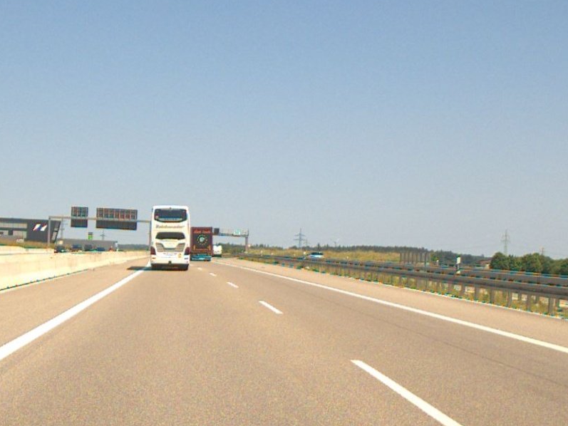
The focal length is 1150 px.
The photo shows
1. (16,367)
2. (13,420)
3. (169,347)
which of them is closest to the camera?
(13,420)

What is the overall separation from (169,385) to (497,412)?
363 cm

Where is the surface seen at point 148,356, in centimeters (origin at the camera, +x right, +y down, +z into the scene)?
(-188, 190, 1581)

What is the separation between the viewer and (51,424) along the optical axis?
9.55m

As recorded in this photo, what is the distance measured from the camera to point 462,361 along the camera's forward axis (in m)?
16.0

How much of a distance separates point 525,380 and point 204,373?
3820 millimetres

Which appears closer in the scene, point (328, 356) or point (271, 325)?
point (328, 356)

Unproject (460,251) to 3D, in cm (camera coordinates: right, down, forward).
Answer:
(630, 131, 4172)

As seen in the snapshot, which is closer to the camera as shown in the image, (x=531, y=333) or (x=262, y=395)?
(x=262, y=395)

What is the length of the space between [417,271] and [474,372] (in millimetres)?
33667

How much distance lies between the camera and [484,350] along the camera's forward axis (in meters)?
18.2

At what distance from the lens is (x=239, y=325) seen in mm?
22466

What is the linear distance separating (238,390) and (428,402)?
2.05 meters

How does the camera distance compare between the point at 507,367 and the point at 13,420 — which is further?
the point at 507,367

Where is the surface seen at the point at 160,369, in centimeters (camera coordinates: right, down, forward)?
(-153, 185, 1414)

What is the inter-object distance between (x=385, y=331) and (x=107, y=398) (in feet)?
35.4

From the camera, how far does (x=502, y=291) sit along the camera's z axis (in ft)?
132

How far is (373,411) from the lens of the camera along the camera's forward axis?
35.8 ft

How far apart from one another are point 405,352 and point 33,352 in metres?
5.51

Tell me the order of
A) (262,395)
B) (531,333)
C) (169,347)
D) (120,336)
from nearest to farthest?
(262,395)
(169,347)
(120,336)
(531,333)

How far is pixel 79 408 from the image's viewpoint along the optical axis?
1056cm

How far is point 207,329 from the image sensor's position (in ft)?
70.4

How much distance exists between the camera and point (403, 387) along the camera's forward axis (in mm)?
12805
